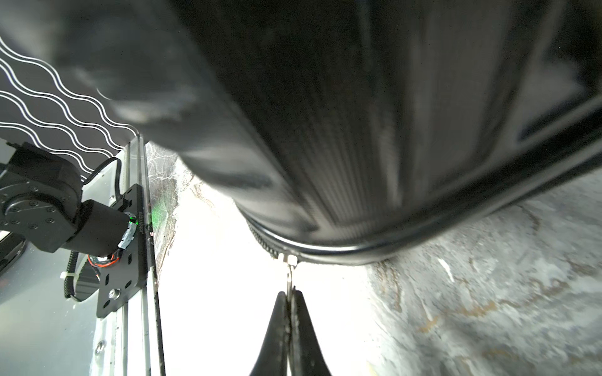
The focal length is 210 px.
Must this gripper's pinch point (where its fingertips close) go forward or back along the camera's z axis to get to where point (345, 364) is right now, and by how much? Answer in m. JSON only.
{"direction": "forward", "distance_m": 0.047}

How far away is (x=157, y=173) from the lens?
0.39 meters

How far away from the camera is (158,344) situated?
0.702ft

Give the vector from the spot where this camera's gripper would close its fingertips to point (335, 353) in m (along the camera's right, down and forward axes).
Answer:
(0.028, 0.059, 0.052)

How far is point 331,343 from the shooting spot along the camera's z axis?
151 mm

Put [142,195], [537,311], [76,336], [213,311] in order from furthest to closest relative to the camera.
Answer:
[142,195] > [76,336] > [213,311] > [537,311]

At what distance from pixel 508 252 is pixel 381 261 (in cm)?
7.6

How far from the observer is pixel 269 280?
7.65 inches

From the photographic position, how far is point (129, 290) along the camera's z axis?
0.836ft

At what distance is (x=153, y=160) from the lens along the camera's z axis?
1.367 feet

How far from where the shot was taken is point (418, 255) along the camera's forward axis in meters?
0.15

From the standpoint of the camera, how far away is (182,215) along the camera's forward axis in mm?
296

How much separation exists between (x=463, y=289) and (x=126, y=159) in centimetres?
60.7

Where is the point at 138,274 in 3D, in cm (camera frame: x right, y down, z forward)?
(-19.4, 10.2, 26.2)

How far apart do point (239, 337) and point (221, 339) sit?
0.02m

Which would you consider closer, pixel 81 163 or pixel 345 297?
pixel 345 297

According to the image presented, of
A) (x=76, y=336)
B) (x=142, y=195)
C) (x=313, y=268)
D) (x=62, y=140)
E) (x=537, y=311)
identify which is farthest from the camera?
(x=62, y=140)

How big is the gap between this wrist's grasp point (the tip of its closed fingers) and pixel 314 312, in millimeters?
83

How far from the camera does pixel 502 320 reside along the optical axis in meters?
0.12

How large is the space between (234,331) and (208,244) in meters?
0.10

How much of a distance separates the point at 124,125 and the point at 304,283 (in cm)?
57.2

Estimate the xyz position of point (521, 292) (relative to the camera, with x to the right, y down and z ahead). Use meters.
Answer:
(0.133, 0.058, 0.123)

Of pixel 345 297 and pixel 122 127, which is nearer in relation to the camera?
pixel 345 297

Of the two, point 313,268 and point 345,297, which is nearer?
point 345,297

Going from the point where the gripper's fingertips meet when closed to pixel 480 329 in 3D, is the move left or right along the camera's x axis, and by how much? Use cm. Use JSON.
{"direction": "right", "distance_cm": 10.8}

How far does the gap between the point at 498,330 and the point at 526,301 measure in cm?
2.3

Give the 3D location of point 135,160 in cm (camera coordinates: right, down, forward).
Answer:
(-33.9, -5.0, 45.0)
